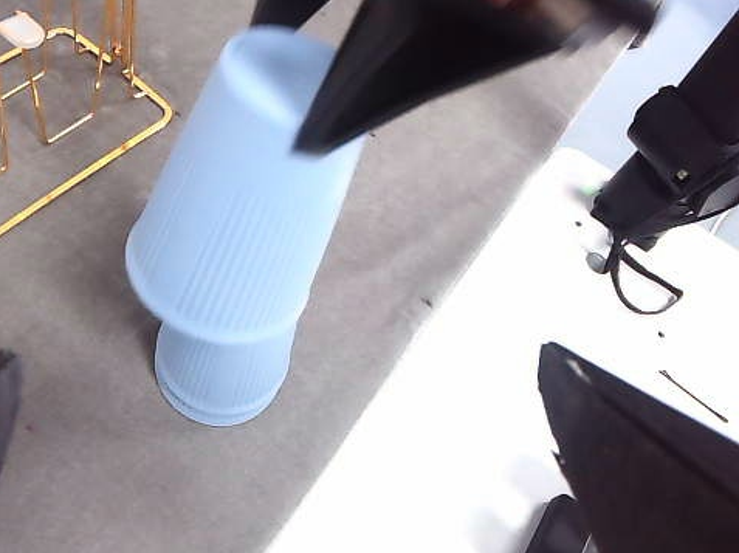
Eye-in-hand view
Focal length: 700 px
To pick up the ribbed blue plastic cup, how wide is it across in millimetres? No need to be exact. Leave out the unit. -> 77
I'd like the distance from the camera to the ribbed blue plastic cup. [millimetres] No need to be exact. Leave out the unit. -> 277
